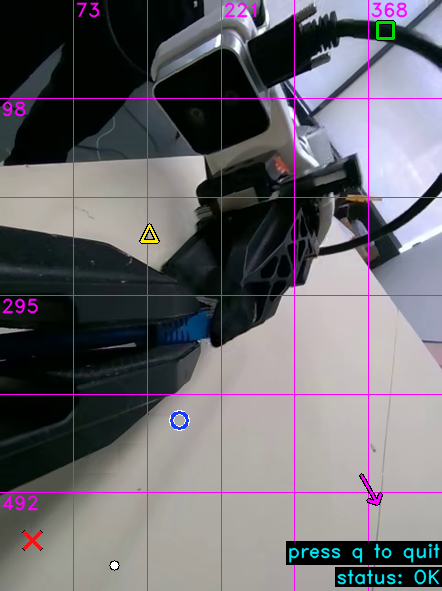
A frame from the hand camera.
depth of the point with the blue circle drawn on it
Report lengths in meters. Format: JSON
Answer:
{"estimate_m": 0.212}
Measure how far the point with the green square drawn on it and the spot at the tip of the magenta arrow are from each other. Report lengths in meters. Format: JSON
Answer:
{"estimate_m": 0.337}
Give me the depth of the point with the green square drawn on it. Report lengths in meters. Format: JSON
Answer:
{"estimate_m": 0.133}
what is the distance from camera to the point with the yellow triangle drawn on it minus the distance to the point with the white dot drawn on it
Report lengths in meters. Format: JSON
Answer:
{"estimate_m": 0.123}
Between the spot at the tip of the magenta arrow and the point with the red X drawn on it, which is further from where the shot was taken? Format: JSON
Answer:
{"estimate": "spot at the tip of the magenta arrow"}
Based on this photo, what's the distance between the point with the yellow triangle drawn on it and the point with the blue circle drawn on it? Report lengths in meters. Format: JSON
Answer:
{"estimate_m": 0.138}
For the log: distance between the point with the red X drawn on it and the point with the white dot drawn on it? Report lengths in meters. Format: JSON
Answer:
{"estimate_m": 0.038}
